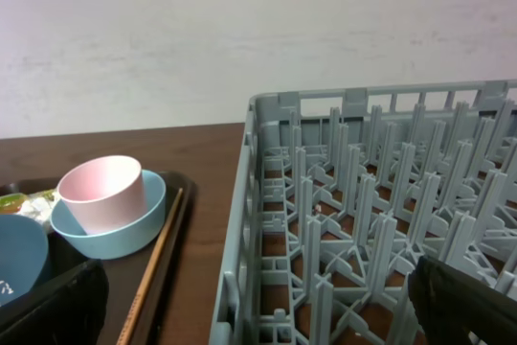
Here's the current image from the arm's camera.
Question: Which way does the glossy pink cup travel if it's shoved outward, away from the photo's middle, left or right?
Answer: left

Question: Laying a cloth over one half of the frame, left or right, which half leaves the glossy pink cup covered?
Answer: left

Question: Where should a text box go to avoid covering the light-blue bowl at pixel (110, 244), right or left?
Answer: right

